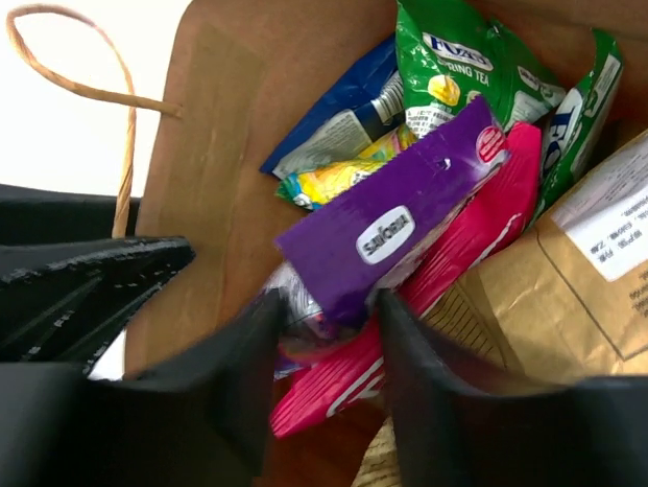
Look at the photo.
Checking: how far is point (583,450) from the tan-brown packet at pixel (575,274) (meters)?
roughly 0.101m
please estimate depth for the purple packet at pixel (398,217)
In meters, please.
roughly 0.127m
Tell me the distance from the viewpoint to point (67,30). In meters, please.
roughly 0.497m
I'd like the distance from the camera to the tan-brown packet at pixel (575,274). In meters, please.
roughly 0.117m
